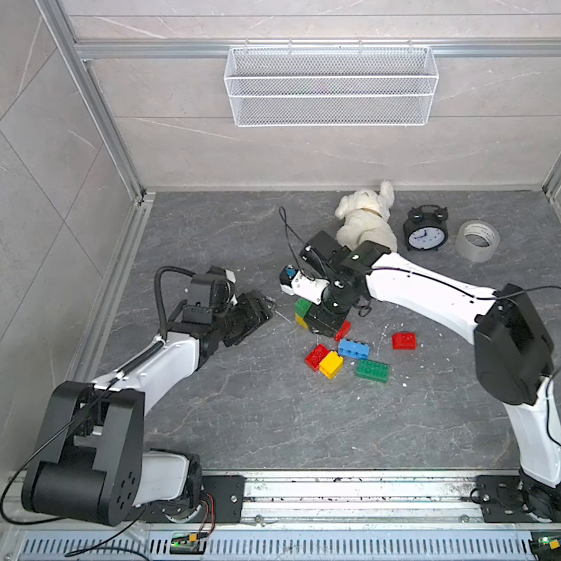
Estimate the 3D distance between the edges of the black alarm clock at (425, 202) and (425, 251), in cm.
13.0
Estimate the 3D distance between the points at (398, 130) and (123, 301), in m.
0.791
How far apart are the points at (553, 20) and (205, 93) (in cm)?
77.9
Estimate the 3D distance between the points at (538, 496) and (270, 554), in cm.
43.3
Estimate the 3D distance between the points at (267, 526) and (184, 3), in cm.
98.4
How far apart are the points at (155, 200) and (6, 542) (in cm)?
78.6
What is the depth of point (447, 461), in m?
0.795
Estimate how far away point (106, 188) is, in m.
1.125
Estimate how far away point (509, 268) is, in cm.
106.9
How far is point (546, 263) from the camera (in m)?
1.075
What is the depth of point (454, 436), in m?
0.822
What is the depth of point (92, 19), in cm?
90.5
